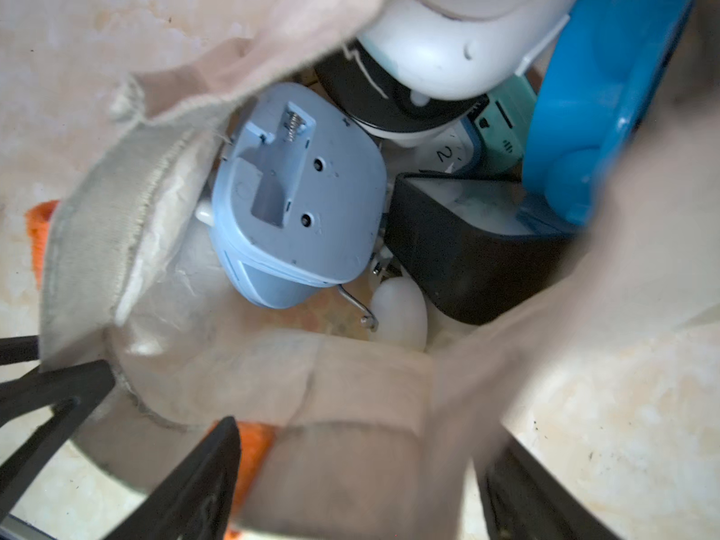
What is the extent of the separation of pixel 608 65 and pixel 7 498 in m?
0.27

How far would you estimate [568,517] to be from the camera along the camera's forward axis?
0.208 feet

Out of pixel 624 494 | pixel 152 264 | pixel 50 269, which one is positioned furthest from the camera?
pixel 624 494

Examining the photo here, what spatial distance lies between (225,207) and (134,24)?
30.1 cm

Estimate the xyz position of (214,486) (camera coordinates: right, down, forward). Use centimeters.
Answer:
(-4.1, 5.7, 8.4)

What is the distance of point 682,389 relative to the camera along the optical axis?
257mm

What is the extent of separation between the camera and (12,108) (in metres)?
0.29

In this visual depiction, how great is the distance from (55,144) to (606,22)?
0.43m

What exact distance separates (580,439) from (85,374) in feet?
1.13

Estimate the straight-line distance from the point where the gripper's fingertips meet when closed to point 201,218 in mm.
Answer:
103

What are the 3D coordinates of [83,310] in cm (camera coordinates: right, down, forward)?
(-11.6, 1.6, 12.2)

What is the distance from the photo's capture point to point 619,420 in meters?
0.26

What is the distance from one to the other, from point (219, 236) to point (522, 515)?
0.14 metres

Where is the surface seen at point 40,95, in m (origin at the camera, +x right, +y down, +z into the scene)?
(-0.319, -0.162, 0.287)

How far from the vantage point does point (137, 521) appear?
60 mm

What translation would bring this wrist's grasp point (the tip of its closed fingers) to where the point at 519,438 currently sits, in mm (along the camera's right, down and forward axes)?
(139, 85, 170)

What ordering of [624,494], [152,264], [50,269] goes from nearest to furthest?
[50,269] < [152,264] < [624,494]

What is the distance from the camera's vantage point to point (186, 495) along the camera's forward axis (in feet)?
0.23

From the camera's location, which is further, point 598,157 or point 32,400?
point 598,157

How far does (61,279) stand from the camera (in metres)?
0.11

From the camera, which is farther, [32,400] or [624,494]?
[624,494]

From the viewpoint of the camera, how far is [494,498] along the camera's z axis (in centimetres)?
8.6

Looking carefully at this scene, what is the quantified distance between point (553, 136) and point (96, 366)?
22.6 cm

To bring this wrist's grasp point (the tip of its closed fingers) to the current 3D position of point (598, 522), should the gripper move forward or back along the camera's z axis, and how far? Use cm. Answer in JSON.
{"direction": "back", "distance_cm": 3.3}

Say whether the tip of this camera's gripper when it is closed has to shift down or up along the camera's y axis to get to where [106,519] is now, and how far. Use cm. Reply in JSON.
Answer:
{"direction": "down", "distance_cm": 18.2}

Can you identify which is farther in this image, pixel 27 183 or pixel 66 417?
pixel 27 183

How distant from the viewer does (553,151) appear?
0.478 ft
